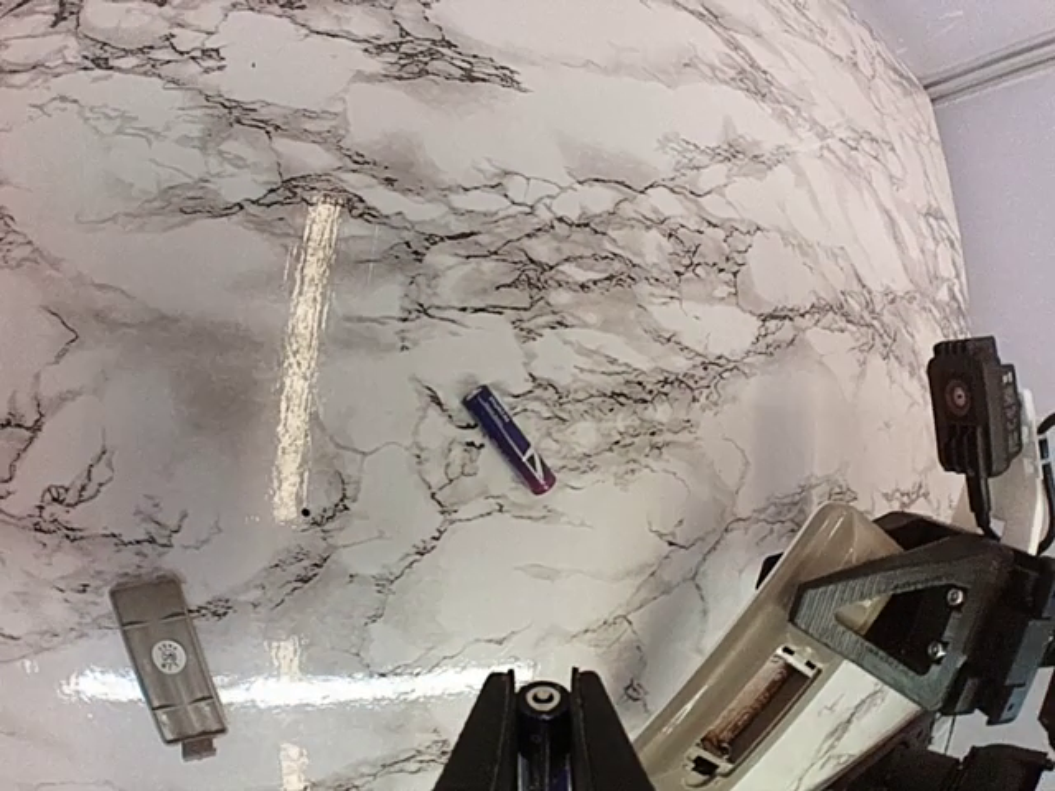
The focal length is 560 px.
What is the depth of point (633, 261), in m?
0.231
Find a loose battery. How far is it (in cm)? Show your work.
Pixel: (508, 439)
Edges: (474, 392), (549, 490)
Span in pixels = √((549 − 474)² + (490 − 392)²) = 123 px
Physical span ≈ 4.3 cm
Depth = focal length × physical span / span in pixels = 560 × 4.3 / 123 = 19.6 cm
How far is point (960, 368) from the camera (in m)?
0.173
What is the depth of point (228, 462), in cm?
15.0
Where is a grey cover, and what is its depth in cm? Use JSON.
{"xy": [170, 658], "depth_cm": 13.3}
